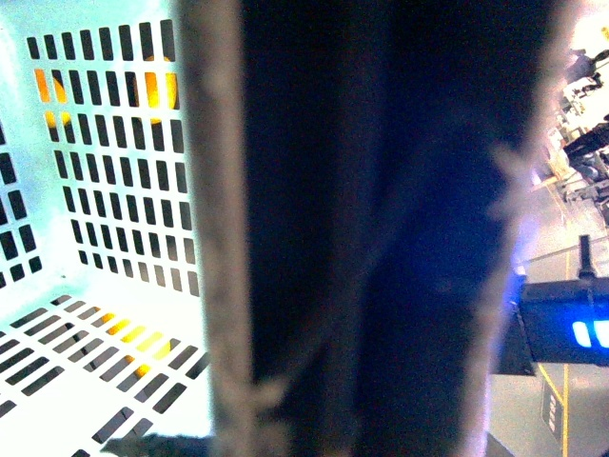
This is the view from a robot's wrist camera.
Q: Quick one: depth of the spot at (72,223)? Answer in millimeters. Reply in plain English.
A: Its depth is about 302 millimeters.
